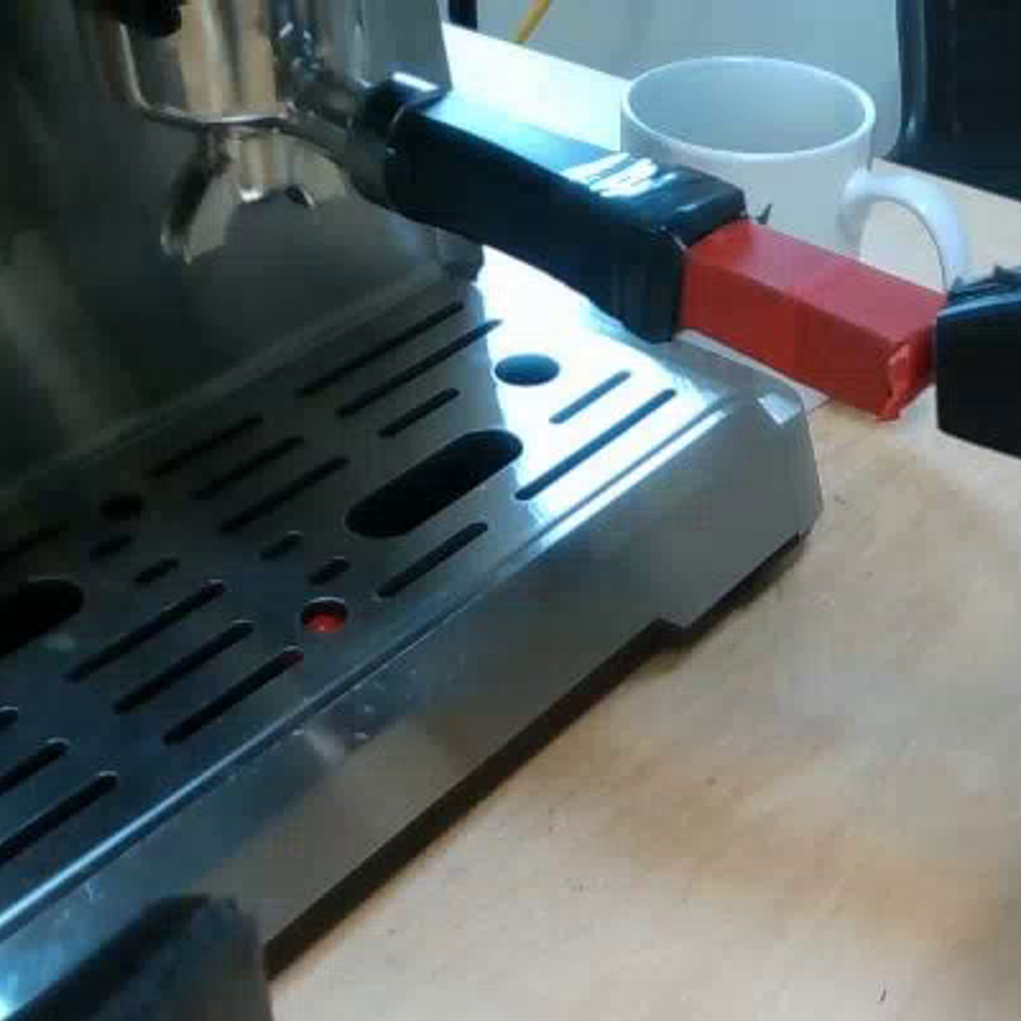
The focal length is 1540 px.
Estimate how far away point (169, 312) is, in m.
0.40
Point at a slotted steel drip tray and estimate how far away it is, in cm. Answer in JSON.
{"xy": [128, 682], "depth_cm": 33.3}
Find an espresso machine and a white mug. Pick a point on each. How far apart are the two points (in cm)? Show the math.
Espresso machine: pixel (259, 504), depth ≈ 38.4 cm
White mug: pixel (782, 128), depth ≈ 52.2 cm
Difference in the image plane ≈ 19.5 cm
Depth difference = 52.2 − 38.4 = 13.8 cm
Total distance = √(difference in the image plane² + depth difference²) = √(19.5² + 13.8²) = 23.9 cm
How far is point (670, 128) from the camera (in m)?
0.51
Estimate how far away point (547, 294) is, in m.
0.47
